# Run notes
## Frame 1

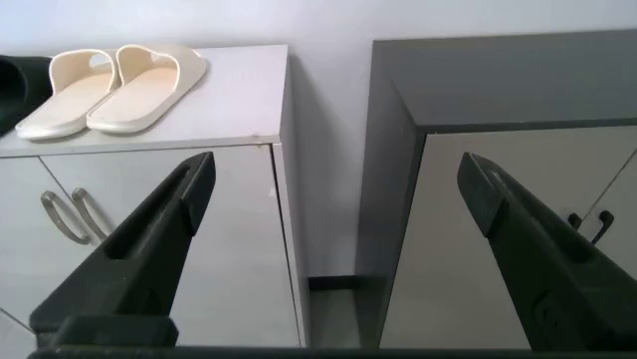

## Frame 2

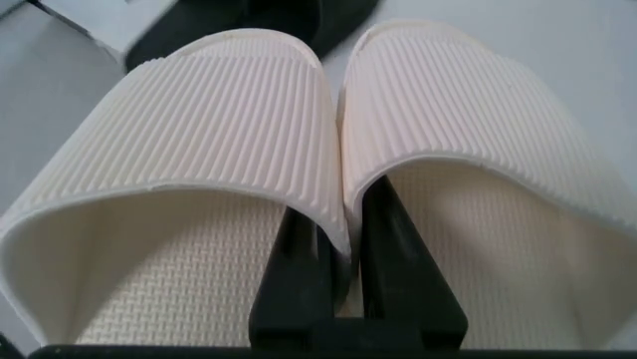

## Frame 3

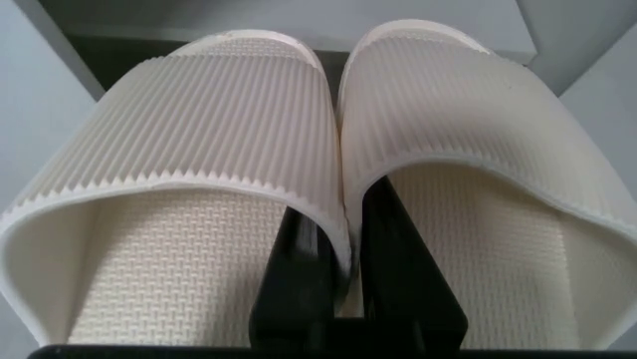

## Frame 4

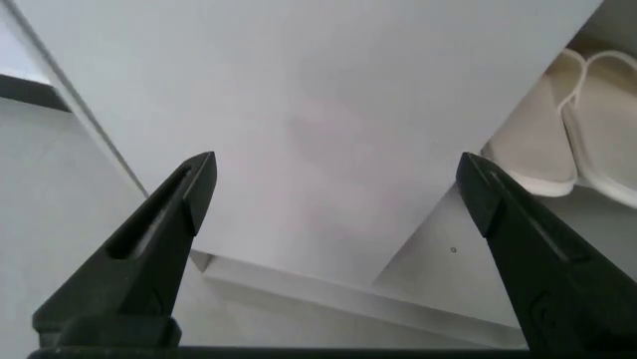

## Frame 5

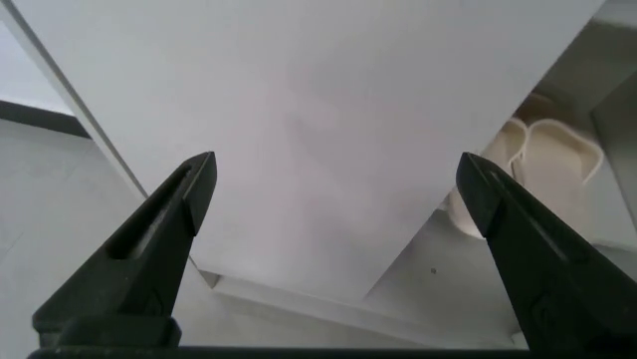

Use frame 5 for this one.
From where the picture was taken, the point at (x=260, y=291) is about 60.1 centimeters away.
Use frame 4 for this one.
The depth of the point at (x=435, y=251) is 44.7 centimeters.
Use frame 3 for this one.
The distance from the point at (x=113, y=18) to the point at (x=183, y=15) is 5.4 centimeters.
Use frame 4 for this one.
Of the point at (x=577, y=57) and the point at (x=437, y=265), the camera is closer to the point at (x=577, y=57).
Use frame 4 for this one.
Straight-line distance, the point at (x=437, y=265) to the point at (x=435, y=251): 1.9 centimeters.
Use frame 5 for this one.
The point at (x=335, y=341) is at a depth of 56.0 centimeters.
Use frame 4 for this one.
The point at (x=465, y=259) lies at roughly 44.3 centimeters from the camera.
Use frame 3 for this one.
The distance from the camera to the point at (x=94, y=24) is 23.7 centimeters.
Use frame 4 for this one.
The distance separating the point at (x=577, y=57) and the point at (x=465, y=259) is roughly 27.4 centimeters.
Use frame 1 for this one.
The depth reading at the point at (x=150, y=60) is 48.9 centimeters.
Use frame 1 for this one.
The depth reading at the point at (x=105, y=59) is 49.8 centimeters.
